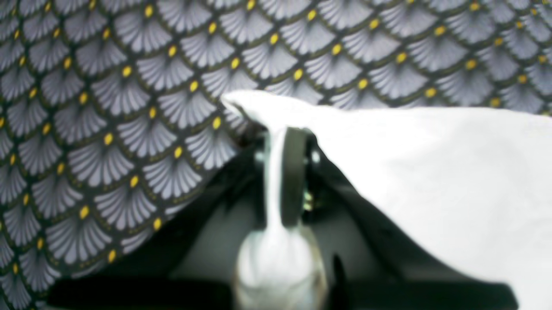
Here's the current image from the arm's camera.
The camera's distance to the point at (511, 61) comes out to 136 millimetres.
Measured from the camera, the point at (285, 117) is 113 millimetres away.
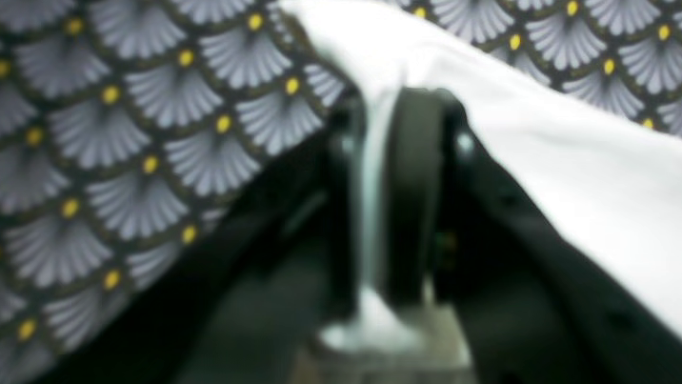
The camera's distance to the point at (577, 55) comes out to 190 millimetres.
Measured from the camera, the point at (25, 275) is 179 millimetres away.
